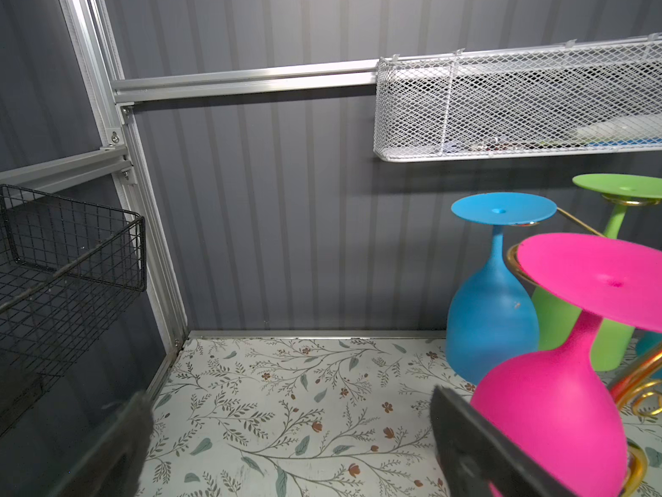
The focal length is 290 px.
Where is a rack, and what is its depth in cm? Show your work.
Position in the image: (592, 98)
Endpoints: (533, 48), (539, 154)
Size in pixels = √((539 − 533)² + (154 − 48)²) = 106 px
True size ≈ 14.0 cm
Depth = focal length × true size / size in pixels = 290 × 14.0 / 106 = 38.3 cm
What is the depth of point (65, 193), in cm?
39.6
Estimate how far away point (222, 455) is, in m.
0.412
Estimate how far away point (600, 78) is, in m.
0.349
